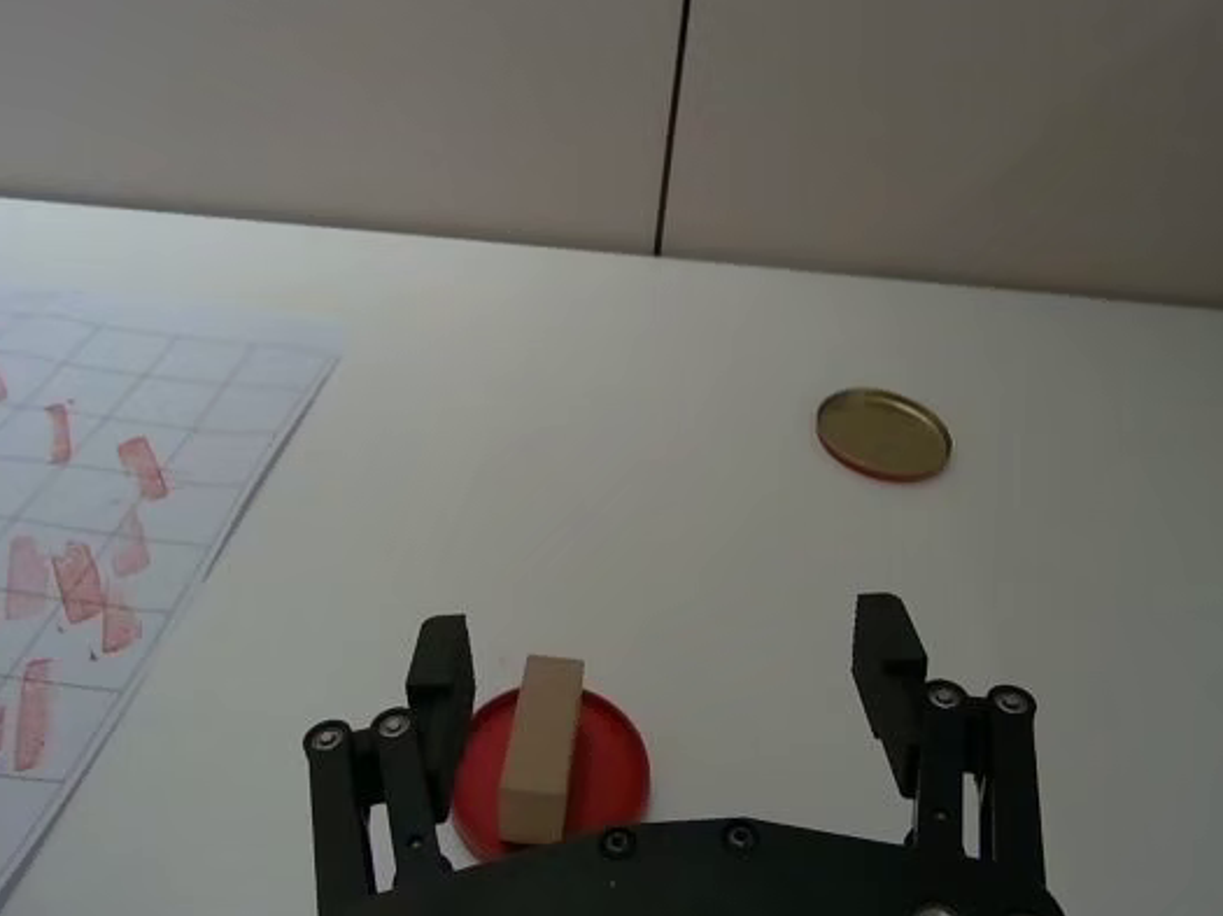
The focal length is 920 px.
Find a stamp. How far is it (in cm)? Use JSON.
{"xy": [546, 749], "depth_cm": 26.4}
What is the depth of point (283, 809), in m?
0.281
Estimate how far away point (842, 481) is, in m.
0.428
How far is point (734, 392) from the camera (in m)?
0.470
